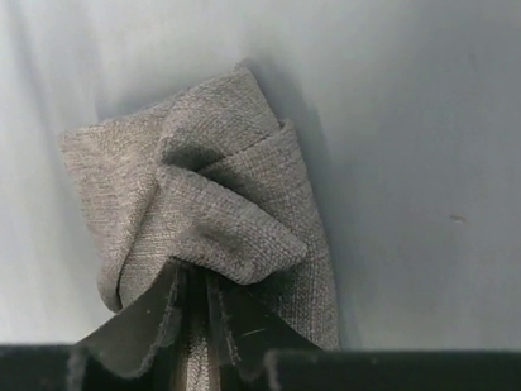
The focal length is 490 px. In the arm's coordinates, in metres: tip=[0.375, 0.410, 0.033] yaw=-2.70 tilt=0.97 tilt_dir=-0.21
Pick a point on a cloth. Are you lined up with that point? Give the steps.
Cloth: at (194, 179)
Where the gripper would land if lowered straight down: (230, 239)
Error right in the picture ≈ 0.014 m (as if seen from straight overhead; perspective puts the point's pixel left of the landing spot)
Error up in the picture ≈ 0.030 m
Picture right, in the arm's axes = (cos(yaw), sin(yaw)) = (cos(-2.70), sin(-2.70)) = (-0.904, -0.427)
Picture up, in the arm's axes = (-sin(yaw), cos(yaw)) = (0.427, -0.904)
Move = error right · picture right + error up · picture up = 0.014 · (-0.904, -0.427) + 0.030 · (0.427, -0.904) = (0.000, -0.033) m
Target = tip + move = (0.375, 0.410) + (0.000, -0.033) = (0.375, 0.377) m
Length of the move = √(0.000² + (-0.033)²) = 0.033 m
Lined up (within 0.02 m)? 0.033 ≥ 0.02, so no
